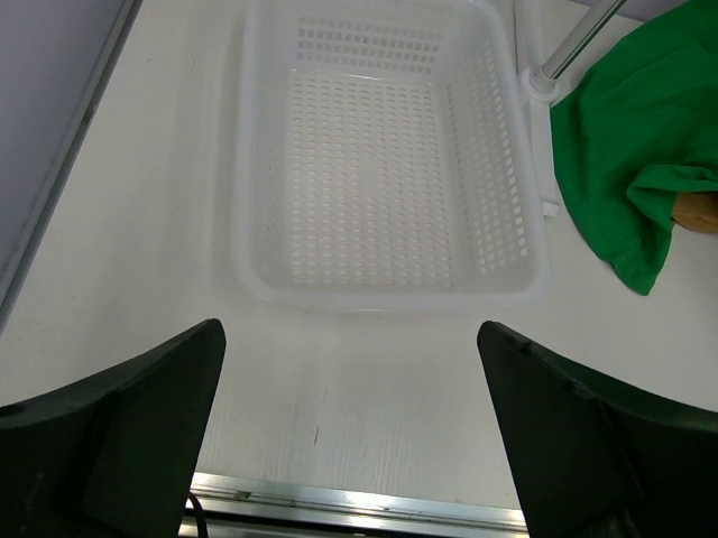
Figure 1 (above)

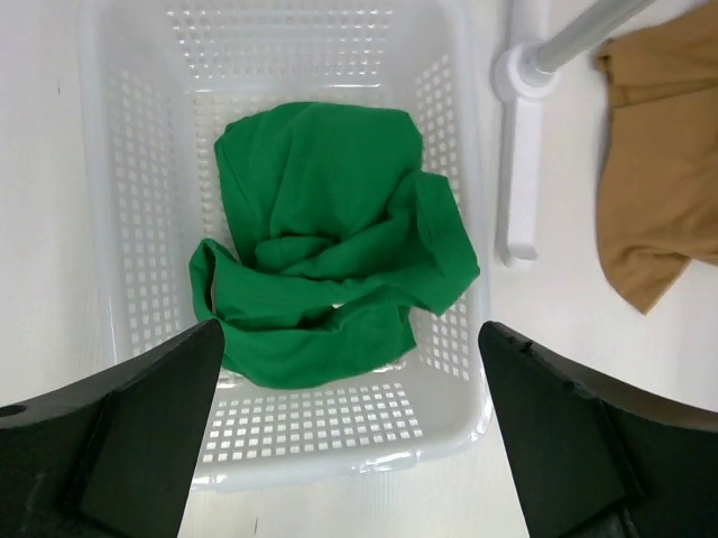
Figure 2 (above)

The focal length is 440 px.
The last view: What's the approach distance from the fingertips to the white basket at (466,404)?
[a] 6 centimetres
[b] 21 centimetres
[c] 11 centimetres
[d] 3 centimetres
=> [a] 6 centimetres
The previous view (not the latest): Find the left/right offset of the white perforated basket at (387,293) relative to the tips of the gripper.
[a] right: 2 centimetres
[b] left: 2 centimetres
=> [a] right: 2 centimetres
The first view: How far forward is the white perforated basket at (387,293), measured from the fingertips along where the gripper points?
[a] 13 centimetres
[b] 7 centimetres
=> [a] 13 centimetres
